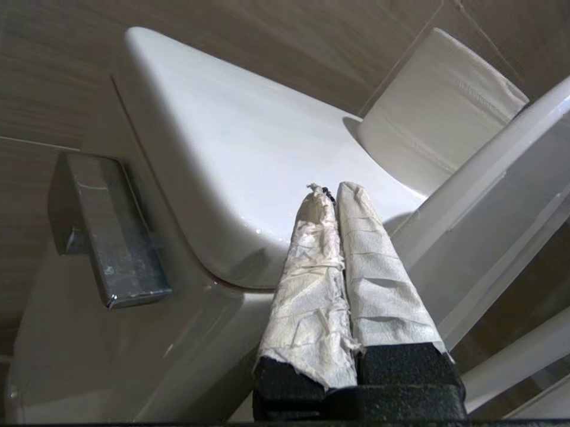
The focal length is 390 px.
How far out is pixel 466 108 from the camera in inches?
10.19

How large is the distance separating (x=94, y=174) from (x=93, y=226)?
0.113 ft

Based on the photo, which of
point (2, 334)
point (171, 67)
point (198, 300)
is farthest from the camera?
point (2, 334)

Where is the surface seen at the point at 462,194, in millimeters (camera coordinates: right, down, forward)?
(66, -7, 141)

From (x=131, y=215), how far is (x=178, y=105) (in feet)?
0.175

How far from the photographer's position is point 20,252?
435 millimetres

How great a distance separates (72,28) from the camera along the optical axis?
1.000 ft

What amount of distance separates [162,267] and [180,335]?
30 mm

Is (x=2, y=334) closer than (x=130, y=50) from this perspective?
No

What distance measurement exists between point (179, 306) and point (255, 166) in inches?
2.63

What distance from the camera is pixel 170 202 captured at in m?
0.160

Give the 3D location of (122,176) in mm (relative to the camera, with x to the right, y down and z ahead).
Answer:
(-79, -18, 190)

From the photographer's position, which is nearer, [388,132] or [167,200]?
[167,200]

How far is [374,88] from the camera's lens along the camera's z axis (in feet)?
1.669

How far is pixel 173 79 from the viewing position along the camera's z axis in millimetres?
190

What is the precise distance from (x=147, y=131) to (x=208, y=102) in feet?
0.108

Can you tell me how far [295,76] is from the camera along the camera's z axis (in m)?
0.439

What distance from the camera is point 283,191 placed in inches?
6.59

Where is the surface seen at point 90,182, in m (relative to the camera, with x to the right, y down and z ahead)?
(-0.088, -0.014, 0.176)

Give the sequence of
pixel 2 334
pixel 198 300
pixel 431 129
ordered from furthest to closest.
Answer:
pixel 2 334
pixel 431 129
pixel 198 300

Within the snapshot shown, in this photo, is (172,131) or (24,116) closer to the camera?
(172,131)

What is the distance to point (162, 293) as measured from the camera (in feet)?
0.504

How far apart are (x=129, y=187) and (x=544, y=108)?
181 millimetres
